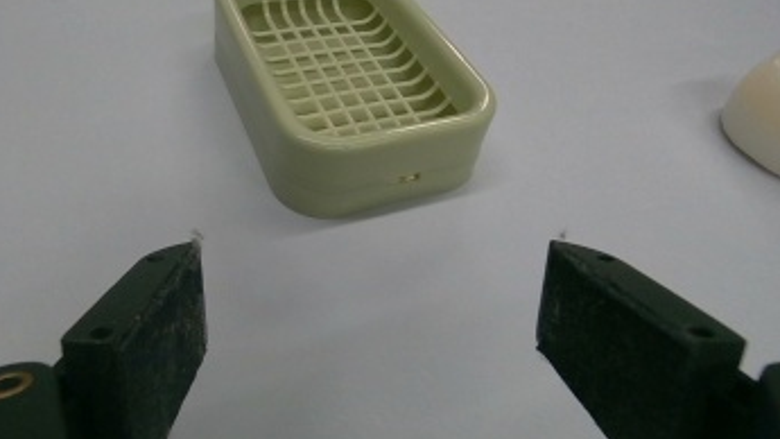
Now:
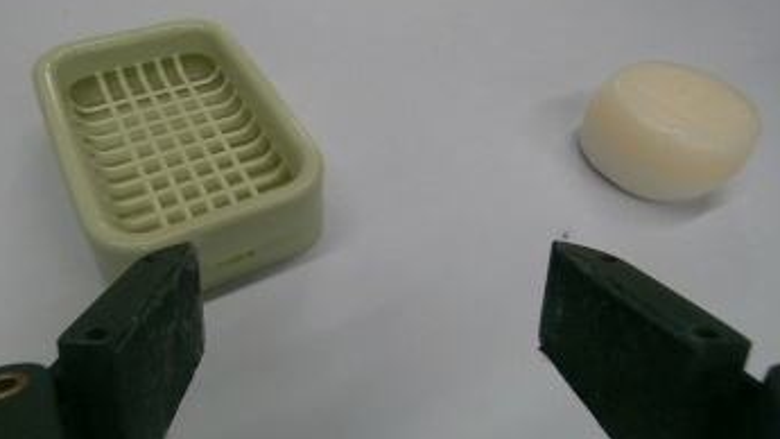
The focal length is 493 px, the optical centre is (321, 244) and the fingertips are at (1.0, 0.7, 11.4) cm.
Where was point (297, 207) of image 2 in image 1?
[464, 136]
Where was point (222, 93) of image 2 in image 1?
[381, 33]
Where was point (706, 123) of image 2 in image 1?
out of view
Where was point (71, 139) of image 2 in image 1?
[257, 49]
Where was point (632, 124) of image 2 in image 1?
out of view
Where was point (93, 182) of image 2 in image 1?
[278, 89]
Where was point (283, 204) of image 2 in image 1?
[452, 131]
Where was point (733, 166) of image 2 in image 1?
out of view
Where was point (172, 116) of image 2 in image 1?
[335, 48]
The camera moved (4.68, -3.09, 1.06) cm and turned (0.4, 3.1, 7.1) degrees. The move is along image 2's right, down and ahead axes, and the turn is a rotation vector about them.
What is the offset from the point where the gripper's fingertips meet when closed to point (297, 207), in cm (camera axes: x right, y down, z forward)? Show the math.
Match in image 1: (464, 136)
Lens distortion: small
With the camera's turn undone = (464, 136) rotated by (-0.4, -3.1, -7.1) degrees = (421, 126)
Parallax in x = 421 - 297 = 124 px
Pixels from centre = 421 - 321 = 100 px
Depth = (focal length * move right - pixels from centre * move ahead) / parallax = (493 * 4.68 - 100 * 1.06) / 124 = (2307.24 - 106) / 124 = 2201.24 / 124 = 17.8 cm
Right of the camera = (x - centre x) * depth / focal length = (297 - 321) * 17.8 / 493 = -0.9 cm
Down from the camera = (y - centre y) * depth / focal length = (207 - 244) * 17.8 / 493 = -1.3 cm
From the fingertips = (right, down, depth) - fingertips = (-0.9, -1.3, 17.8) - (1.0, 0.7, 11.4) = (-1.9, -2.0, 6.4) cm
Between the fingers? no
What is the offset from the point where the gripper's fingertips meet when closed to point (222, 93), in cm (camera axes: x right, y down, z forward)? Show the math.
Match in image 1: (381, 33)
Lens distortion: small
With the camera's turn undone = (381, 33) rotated by (-0.4, -3.1, -7.1) degrees = (328, 34)
Parallax in x = 328 - 222 = 106 px
Pixels from centre = 328 - 321 = 7 px
Depth = (focal length * move right - pixels from centre * move ahead) / parallax = (493 * 4.68 - 7 * 1.06) / 106 = (2307.24 - 7.42) / 106 = 2299.82 / 106 = 21.7 cm
Right of the camera = (x - centre x) * depth / focal length = (222 - 321) * 21.7 / 493 = -4.4 cm
Down from the camera = (y - centre y) * depth / focal length = (93 - 244) * 21.7 / 493 = -6.6 cm
From the fingertips = (right, down, depth) - fingertips = (-4.4, -6.6, 21.7) - (1.0, 0.7, 11.4) = (-5.4, -7.3, 10.3) cm
Between the fingers? no
